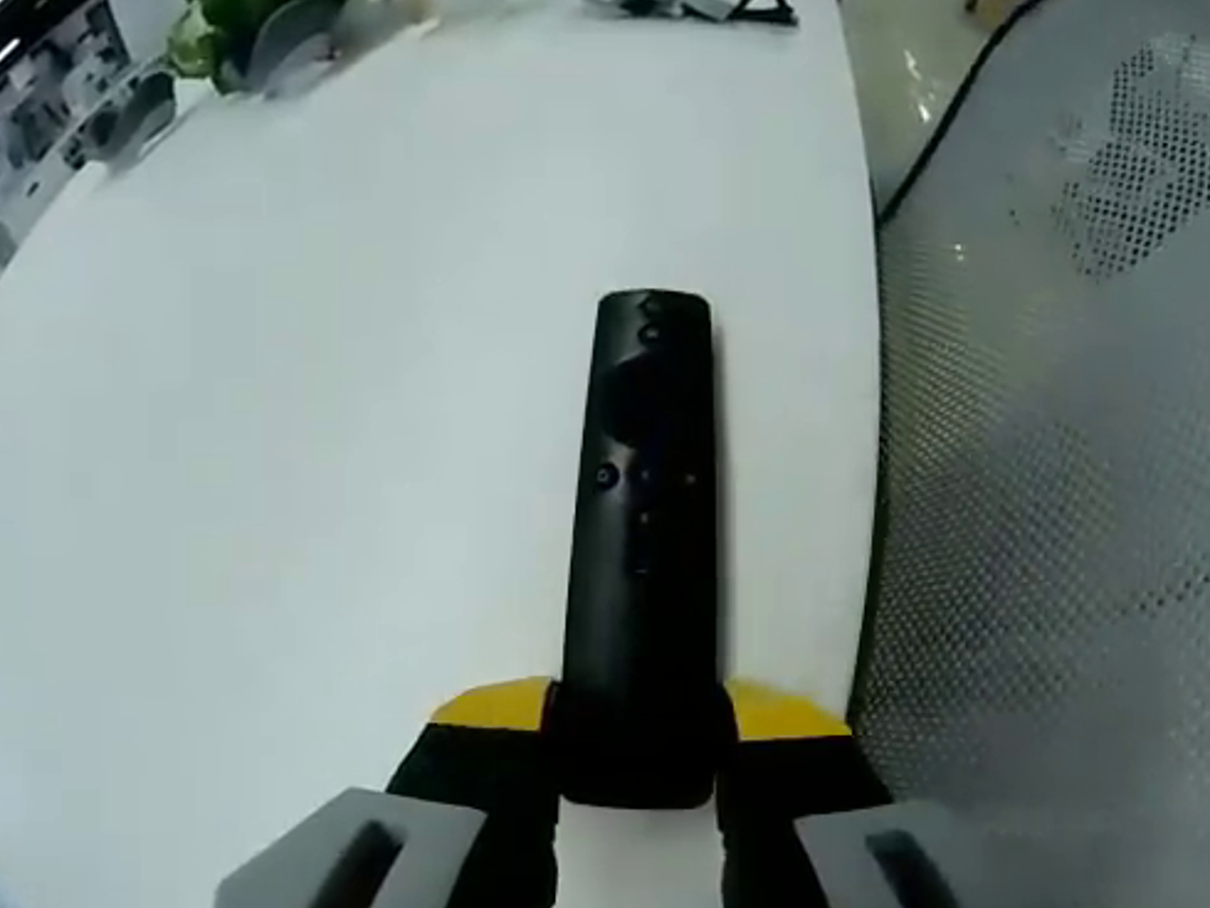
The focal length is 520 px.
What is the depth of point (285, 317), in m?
0.184
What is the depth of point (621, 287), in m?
0.186
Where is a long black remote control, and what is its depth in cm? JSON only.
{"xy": [640, 711], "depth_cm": 9.8}
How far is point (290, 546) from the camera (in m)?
0.138
